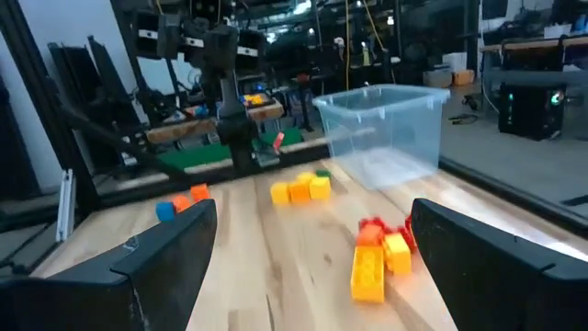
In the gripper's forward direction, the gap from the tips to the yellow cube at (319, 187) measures 39.3 cm.
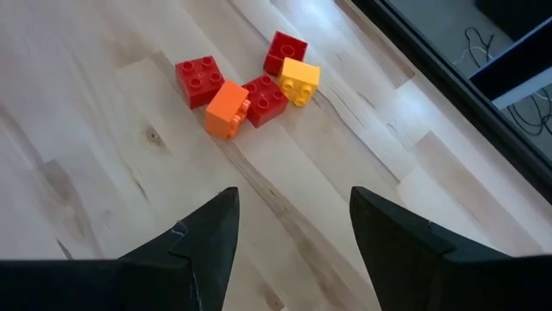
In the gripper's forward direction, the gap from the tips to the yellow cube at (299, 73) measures 14.3 cm.
